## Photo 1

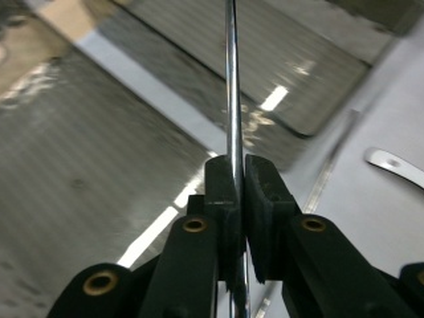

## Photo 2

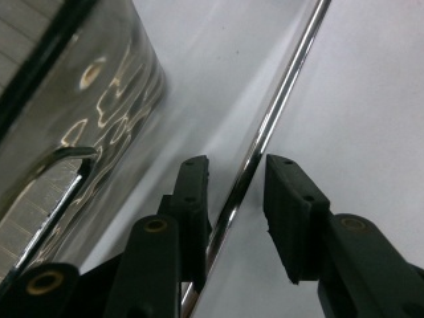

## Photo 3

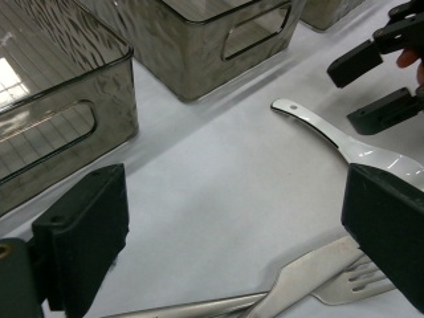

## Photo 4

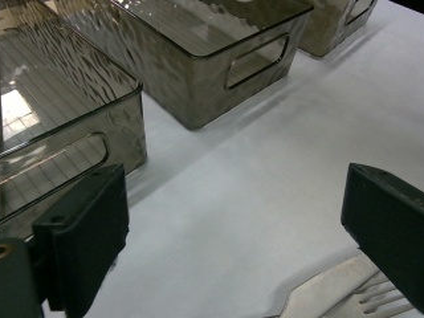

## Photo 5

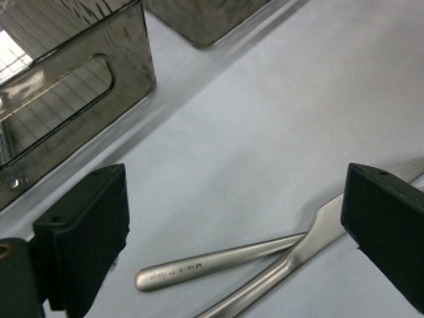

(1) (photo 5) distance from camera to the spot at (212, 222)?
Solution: 18 centimeters, roughly.
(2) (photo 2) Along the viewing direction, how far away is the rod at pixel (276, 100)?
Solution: Its depth is about 11 centimeters.
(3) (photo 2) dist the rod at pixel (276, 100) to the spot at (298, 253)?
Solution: Close to 6 centimeters.
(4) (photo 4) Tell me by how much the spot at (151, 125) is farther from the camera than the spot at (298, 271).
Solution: 7 centimeters farther.
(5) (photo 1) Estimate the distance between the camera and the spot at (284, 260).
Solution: Estimated at 7 centimeters.
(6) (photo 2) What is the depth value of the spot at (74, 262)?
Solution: 11 centimeters or so.
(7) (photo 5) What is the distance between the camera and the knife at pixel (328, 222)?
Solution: It's 17 centimeters away.
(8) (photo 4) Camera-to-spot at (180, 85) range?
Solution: Its depth is about 23 centimeters.
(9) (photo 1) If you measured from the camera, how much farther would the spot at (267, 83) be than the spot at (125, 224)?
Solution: Just about 4 centimeters.
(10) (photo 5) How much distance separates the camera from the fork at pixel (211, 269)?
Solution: It's roughly 16 centimeters from the lens.
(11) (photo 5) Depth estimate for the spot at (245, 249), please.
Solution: Approximately 17 centimeters.
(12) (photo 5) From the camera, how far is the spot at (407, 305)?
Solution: Close to 16 centimeters.
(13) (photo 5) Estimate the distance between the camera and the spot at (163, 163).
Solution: 19 centimeters or so.
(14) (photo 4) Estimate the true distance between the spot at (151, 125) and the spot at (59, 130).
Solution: About 12 centimeters.
